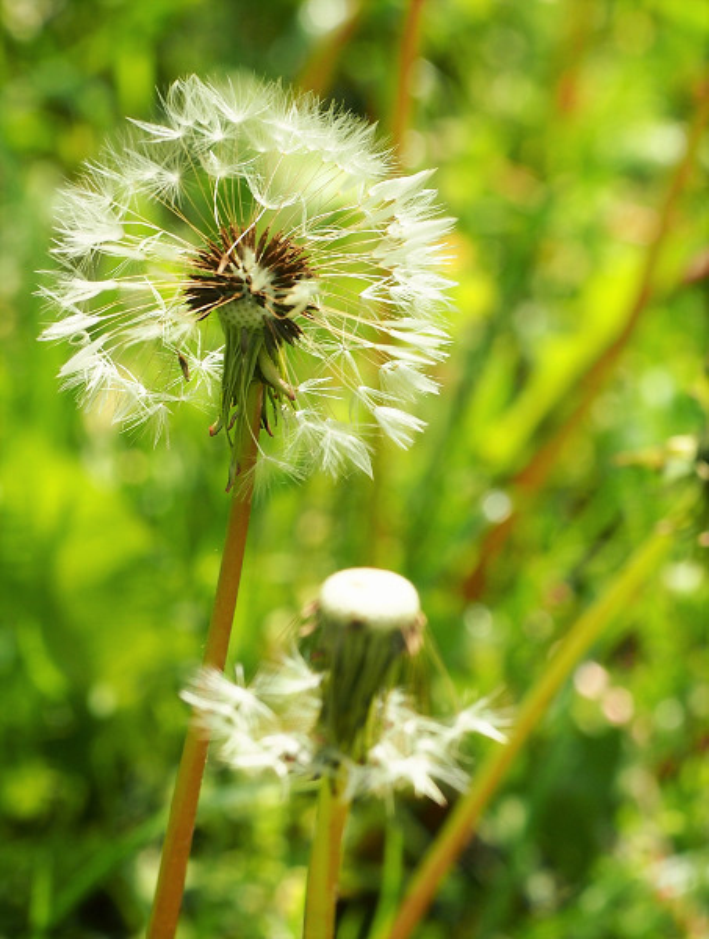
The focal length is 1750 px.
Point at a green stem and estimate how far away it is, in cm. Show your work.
Position in the image: (523, 728)
Opposite edges: (388, 938), (667, 521)
Size in the image = √((667 - 388)² + (938 - 521)²) = 502 px
True size ≈ 6.0 cm
Distance = focal length · true size / size in the image = 1750 · 6.0 / 502 = 20.9 cm
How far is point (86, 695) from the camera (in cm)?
26.4
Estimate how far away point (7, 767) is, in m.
0.257
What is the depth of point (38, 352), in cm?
27.5
